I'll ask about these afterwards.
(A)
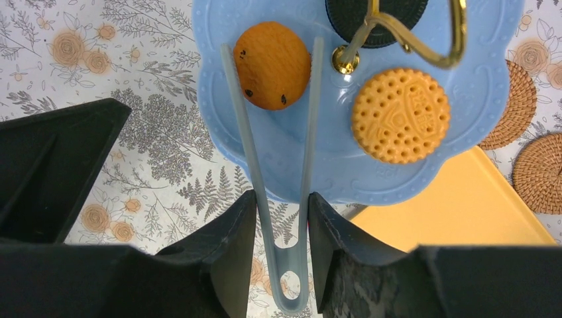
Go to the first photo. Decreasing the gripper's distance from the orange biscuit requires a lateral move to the right.
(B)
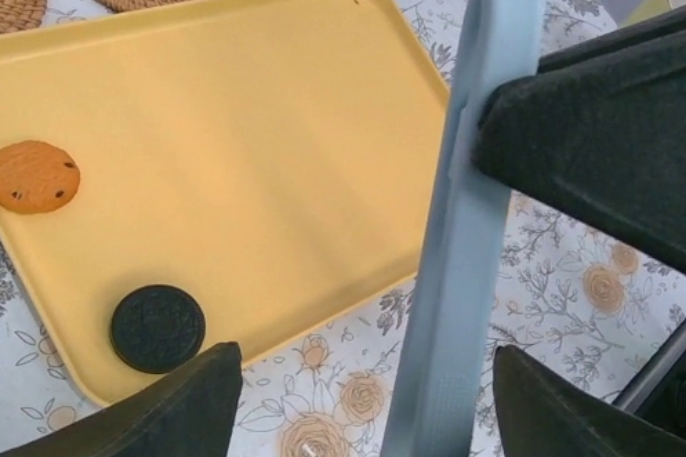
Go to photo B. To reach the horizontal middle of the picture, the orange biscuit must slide right.
